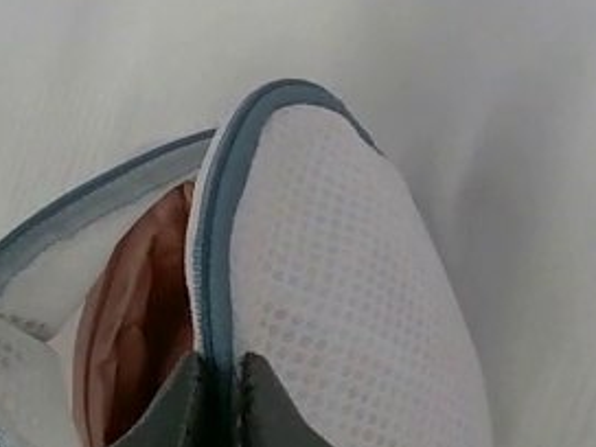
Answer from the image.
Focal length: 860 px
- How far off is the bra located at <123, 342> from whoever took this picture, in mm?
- 201 millimeters
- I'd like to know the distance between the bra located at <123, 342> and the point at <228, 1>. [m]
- 0.189 meters
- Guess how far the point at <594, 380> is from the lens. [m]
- 0.298 meters
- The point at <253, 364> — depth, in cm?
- 13.8 centimeters
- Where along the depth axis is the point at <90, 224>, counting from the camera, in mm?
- 203 millimeters
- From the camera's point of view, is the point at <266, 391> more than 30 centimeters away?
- no
